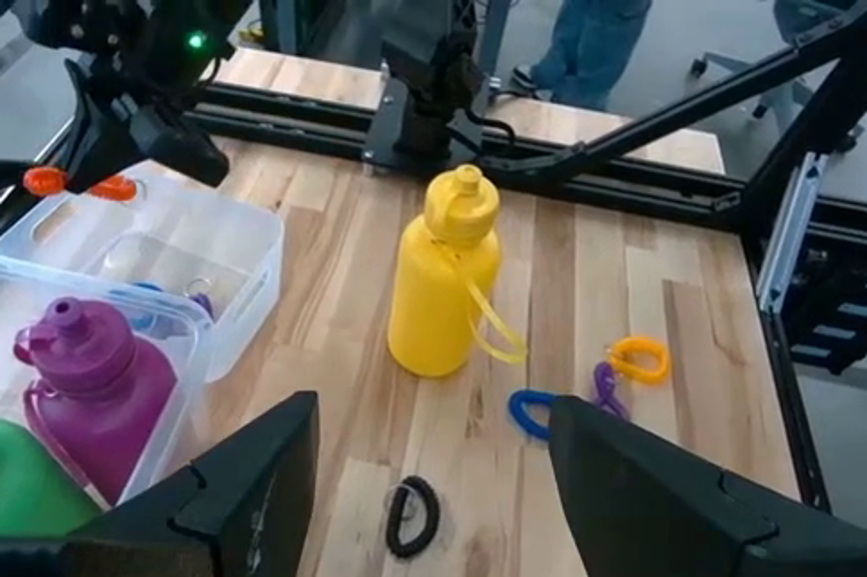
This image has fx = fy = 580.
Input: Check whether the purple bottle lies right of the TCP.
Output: no
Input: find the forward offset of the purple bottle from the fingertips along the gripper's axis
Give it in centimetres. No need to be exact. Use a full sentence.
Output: Along the tool axis, the purple bottle sits beyond the tool tip by 17 cm.
